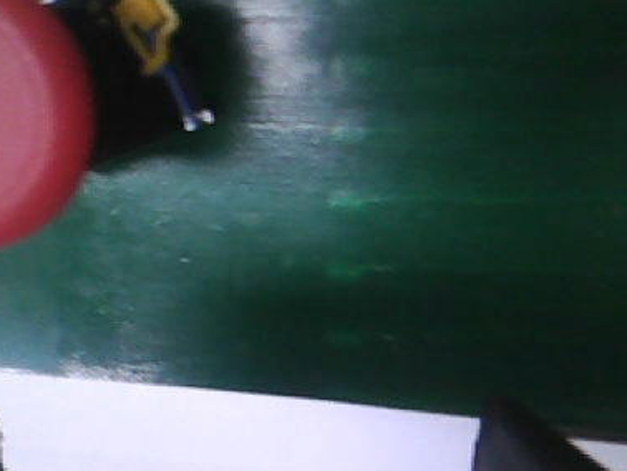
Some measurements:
Is the camera more than 30 centimetres away from pixel x=379, y=223? Reply YES or NO. Answer: NO
quick q: pixel x=306, y=199 under 7 centimetres from the cam? Reply YES or NO. Answer: NO
camera to pixel x=233, y=63 distance pls
Answer in centimeters. Round it. Answer: 17
In this photo, does pixel x=111, y=305 lie less than 40 centimetres from the point the shot was taken from? Reply YES or NO. Answer: YES
